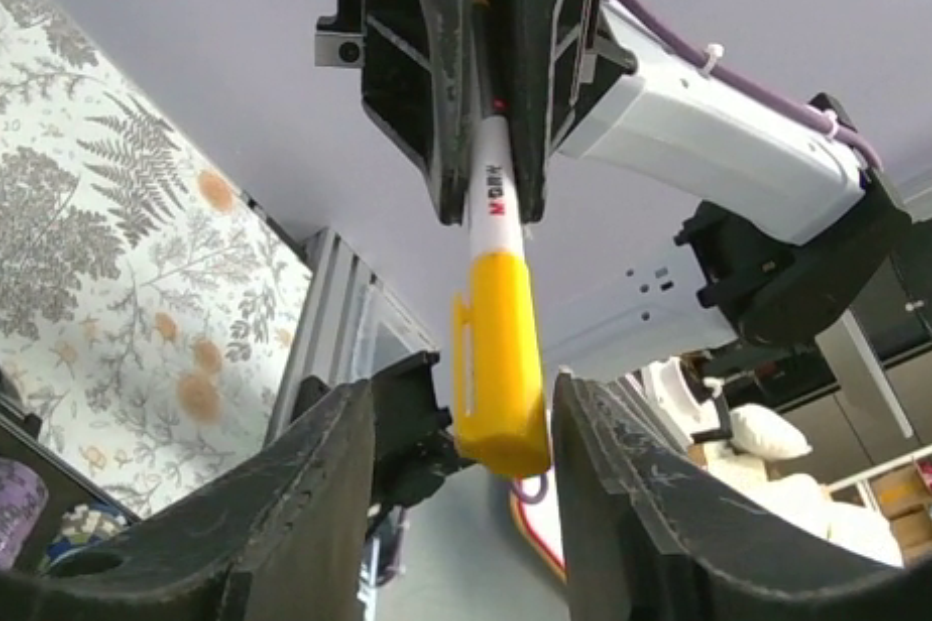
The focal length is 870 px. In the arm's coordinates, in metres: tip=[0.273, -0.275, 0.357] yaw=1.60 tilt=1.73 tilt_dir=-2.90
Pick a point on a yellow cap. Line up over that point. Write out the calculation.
Yellow cap: pixel (499, 416)
Going straight down, the gripper lands at: (469, 398)
Error right in the picture ≈ -0.004 m
Error up in the picture ≈ -0.015 m
Picture right, in the arm's axes = (cos(yaw), sin(yaw)) = (cos(1.60), sin(1.60)) = (-0.029, 1.000)
Picture up, in the arm's axes = (-sin(yaw), cos(yaw)) = (-1.000, -0.029)
Move = error right * picture right + error up * picture up = -0.004 * (-0.029, 1.000) + (-0.015) * (-1.000, -0.029) = (0.015, -0.004) m
Goal = tip + move = (0.273, -0.275) + (0.015, -0.004) = (0.288, -0.279) m
Distance to move = sqrt(0.015^2 + (-0.004)^2) = 0.016 m
Lined up already (within 0.02 m)? 0.016 < 0.02, so yes
